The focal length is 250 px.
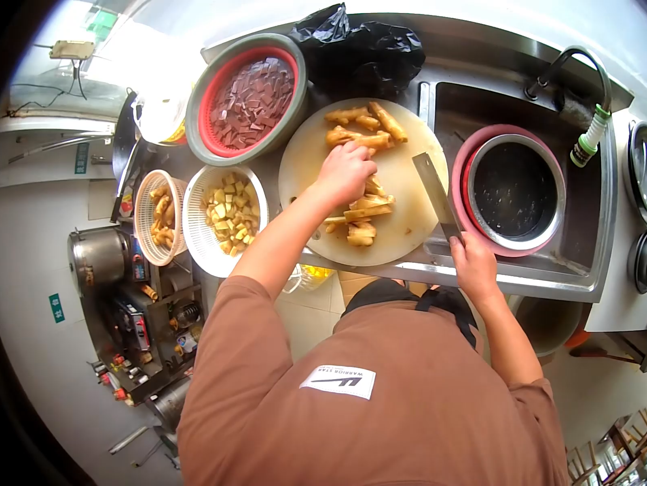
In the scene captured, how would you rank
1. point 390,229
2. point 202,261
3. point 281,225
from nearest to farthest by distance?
point 281,225 → point 390,229 → point 202,261

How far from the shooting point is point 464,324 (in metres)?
0.49

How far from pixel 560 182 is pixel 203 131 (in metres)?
0.94

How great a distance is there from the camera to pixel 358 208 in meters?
0.49

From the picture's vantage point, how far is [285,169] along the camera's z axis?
1.805 feet

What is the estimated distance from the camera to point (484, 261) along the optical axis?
0.34m

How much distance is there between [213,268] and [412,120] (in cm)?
57.7

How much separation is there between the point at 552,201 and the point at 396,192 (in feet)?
1.59

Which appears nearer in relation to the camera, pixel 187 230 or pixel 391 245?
pixel 391 245

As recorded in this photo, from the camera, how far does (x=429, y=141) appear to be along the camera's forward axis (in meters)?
0.46

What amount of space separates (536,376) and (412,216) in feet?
1.30

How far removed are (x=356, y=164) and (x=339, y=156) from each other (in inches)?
1.44

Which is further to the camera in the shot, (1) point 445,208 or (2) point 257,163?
(2) point 257,163

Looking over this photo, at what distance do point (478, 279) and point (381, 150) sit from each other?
31.2cm

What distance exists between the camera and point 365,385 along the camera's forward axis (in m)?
0.22

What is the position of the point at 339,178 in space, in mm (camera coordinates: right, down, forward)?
(25, -107, 407)

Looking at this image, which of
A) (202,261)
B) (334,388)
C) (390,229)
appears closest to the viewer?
(334,388)

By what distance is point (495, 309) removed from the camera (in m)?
0.31

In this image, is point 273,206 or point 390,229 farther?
point 273,206

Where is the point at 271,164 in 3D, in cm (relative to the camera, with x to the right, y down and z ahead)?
(-12.2, -18.1, 55.1)

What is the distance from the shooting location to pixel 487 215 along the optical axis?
0.56m

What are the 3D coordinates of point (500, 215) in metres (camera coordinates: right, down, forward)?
(0.478, -0.078, 0.552)

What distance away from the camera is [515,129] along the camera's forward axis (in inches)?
17.91
